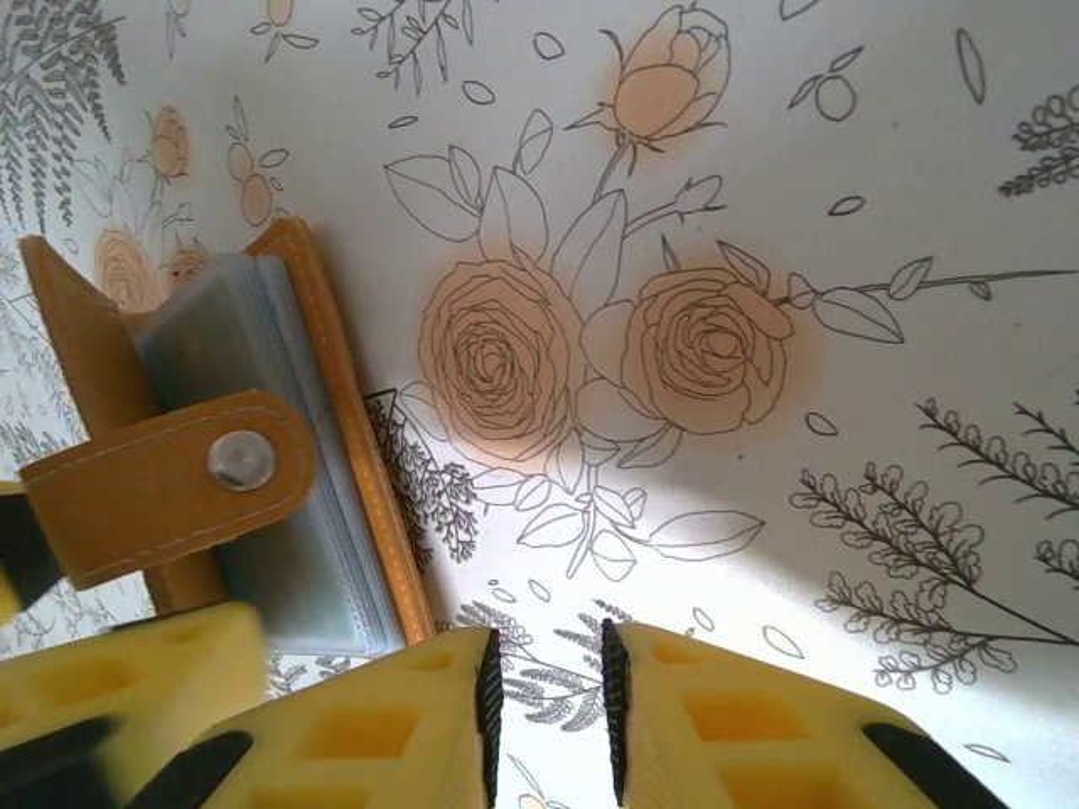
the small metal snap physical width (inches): 0.4
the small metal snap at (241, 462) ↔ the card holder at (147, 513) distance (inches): 0.6
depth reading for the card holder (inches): 4.1
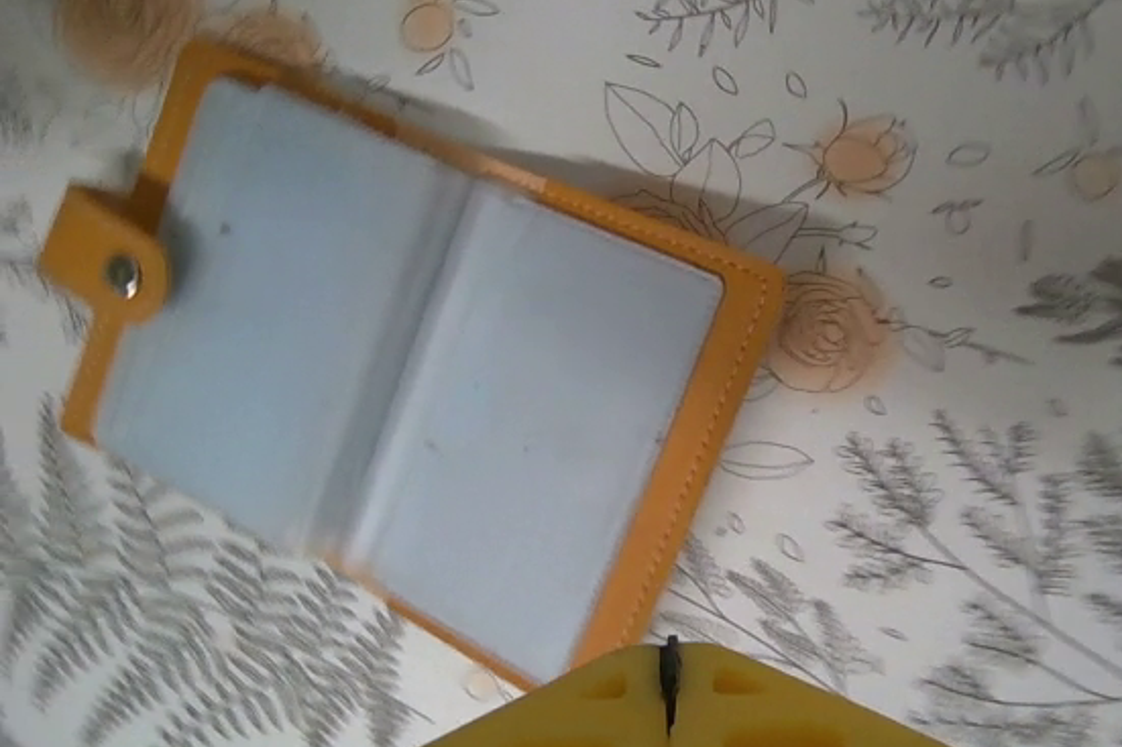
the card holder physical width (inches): 3.9
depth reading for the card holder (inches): 6.8
